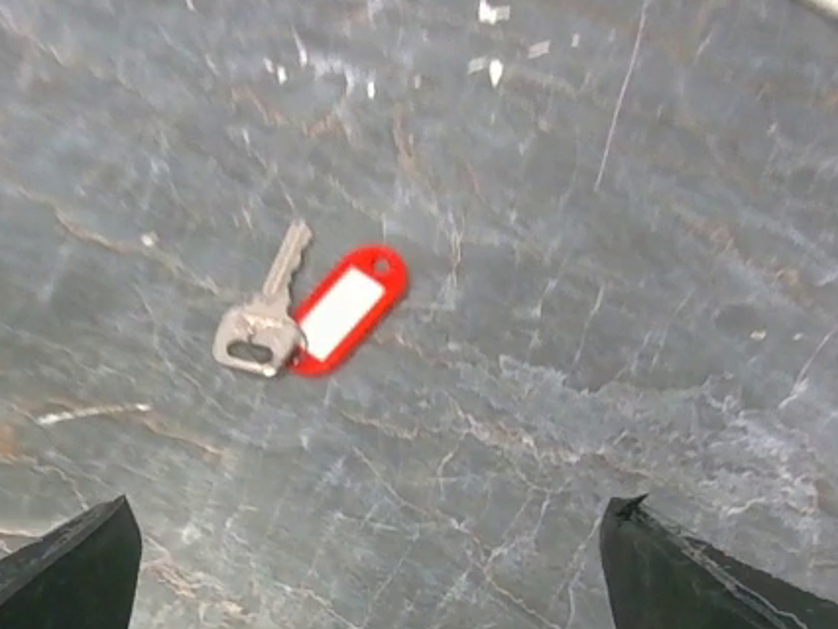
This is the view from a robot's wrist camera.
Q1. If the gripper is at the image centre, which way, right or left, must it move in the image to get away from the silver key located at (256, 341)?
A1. right

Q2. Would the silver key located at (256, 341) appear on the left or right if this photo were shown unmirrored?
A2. left

